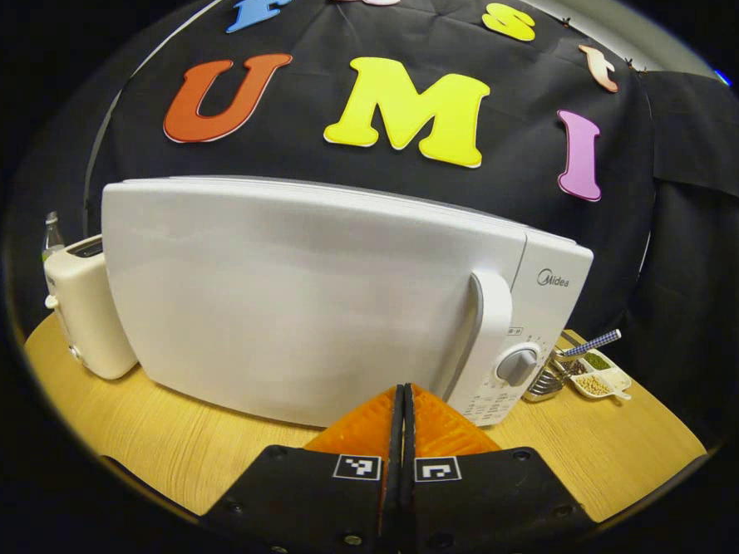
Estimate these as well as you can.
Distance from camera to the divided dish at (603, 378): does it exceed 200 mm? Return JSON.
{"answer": true}
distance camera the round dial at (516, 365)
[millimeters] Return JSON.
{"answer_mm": 177}
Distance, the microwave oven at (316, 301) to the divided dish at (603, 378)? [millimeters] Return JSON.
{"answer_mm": 480}
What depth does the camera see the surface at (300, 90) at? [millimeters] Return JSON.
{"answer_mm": 425}
